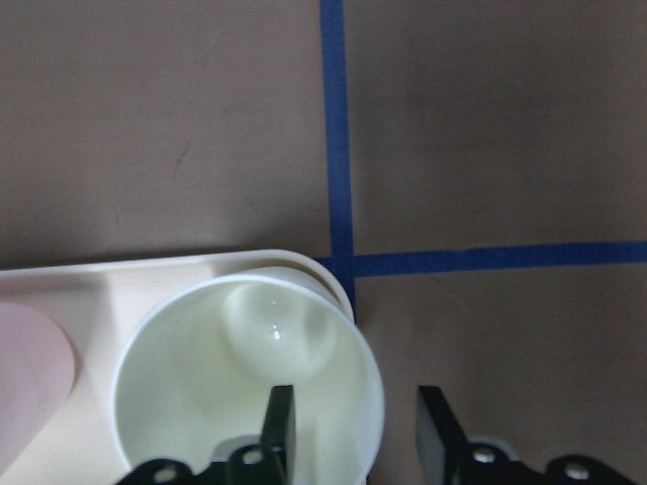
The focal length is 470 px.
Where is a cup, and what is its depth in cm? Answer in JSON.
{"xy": [241, 333], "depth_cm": 21.2}
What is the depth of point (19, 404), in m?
0.164
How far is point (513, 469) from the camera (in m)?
0.108
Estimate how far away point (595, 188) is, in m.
0.206
